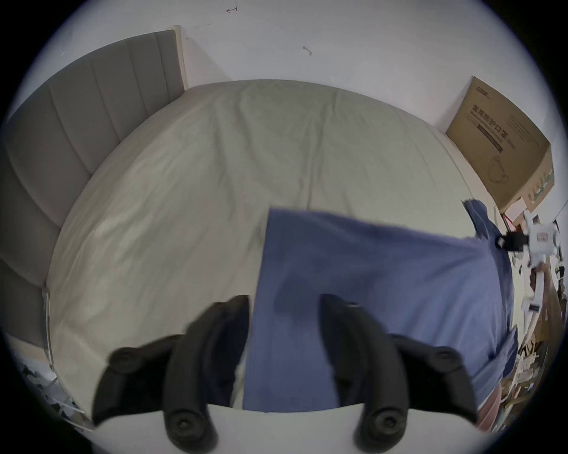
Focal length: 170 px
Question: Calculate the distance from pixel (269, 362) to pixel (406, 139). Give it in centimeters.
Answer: The real-world distance between pixel (269, 362) and pixel (406, 139) is approximately 56.8 cm.

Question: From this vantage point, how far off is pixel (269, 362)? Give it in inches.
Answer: In this image, the depth of pixel (269, 362) is roughly 4.5 in.

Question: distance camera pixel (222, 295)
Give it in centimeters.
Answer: In camera coordinates, pixel (222, 295) has a depth of 14.1 cm.

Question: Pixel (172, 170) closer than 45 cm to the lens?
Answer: yes

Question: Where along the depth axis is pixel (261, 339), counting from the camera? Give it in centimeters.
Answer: From the viewpoint of this photo, pixel (261, 339) is 12.4 cm away.

